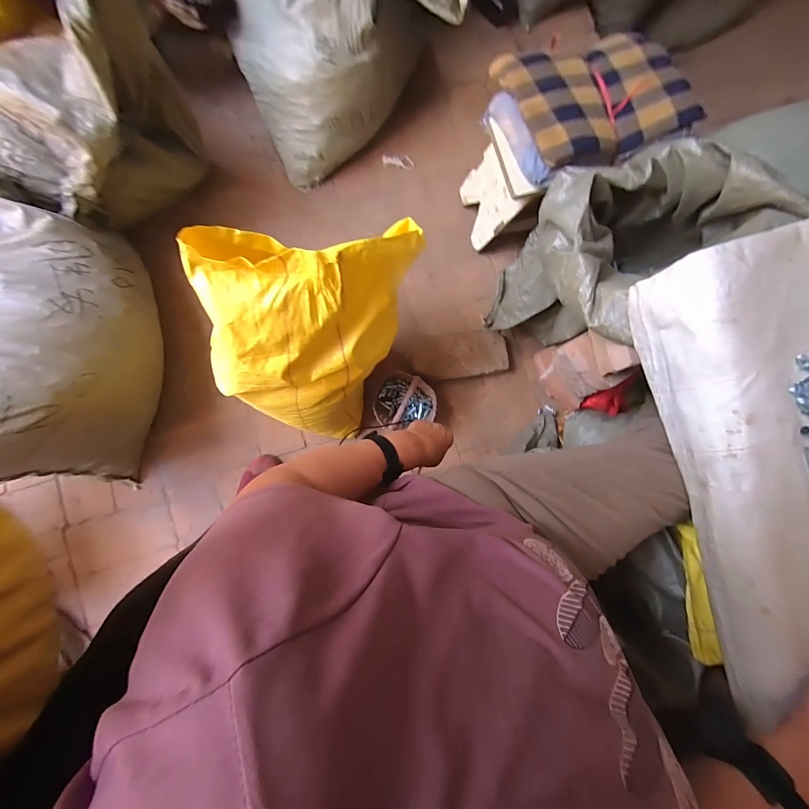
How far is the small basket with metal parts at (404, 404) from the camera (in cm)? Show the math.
Opposite edges: (372, 405), (437, 405)
True size ≈ 15.3 cm
Size in the image = 437 − 372 = 65 px
Focal length ≈ 350 px
Distance = focal length × true size / size in the image = 350 × 15.3 / 65 = 82.4 cm
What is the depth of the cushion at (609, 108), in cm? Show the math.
Opposite edges: (509, 141), (691, 86)
True size ≈ 36.2 cm
Size in the image = √((691 − 509)² + (141 − 86)²) = 190 px
Distance = focal length × true size / size in the image = 350 × 36.2 / 190 = 66.7 cm
